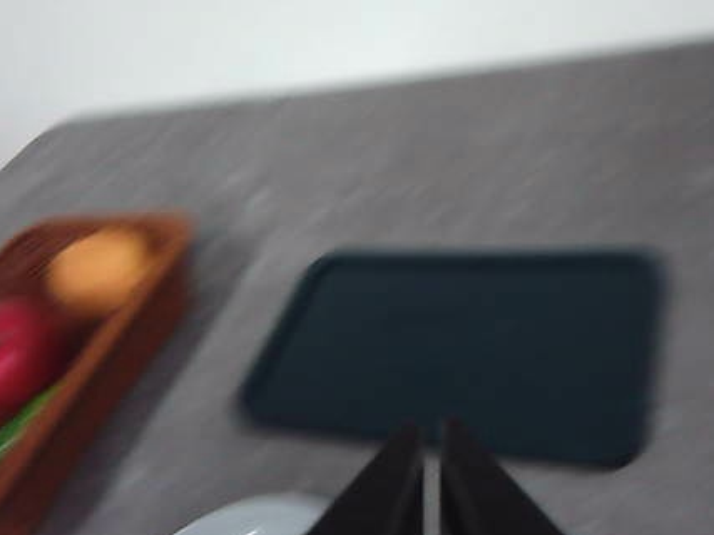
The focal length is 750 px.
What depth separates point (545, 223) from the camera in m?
0.541

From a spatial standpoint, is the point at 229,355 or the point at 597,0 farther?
the point at 597,0

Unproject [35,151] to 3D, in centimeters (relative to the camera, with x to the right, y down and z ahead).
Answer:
(-39.7, -14.5, 98.4)

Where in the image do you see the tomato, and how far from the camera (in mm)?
[0,350], 545 mm

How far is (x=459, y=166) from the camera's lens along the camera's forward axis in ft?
2.079

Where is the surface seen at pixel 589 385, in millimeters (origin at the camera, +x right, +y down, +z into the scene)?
(132, 67, 420)

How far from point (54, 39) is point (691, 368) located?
2.723ft

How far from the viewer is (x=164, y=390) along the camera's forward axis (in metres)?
0.560

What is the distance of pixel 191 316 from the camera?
2.009 ft

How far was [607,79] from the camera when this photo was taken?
653 millimetres

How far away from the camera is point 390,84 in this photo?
0.790m

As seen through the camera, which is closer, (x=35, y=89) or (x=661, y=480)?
(x=661, y=480)

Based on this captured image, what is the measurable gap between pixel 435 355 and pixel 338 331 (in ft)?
0.266

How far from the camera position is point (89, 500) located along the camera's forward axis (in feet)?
1.663

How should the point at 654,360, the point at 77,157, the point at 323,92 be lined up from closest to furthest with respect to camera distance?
the point at 654,360 → the point at 323,92 → the point at 77,157

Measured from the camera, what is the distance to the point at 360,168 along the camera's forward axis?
27.13 inches

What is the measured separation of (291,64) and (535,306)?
0.477m

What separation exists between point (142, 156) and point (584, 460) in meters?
0.637
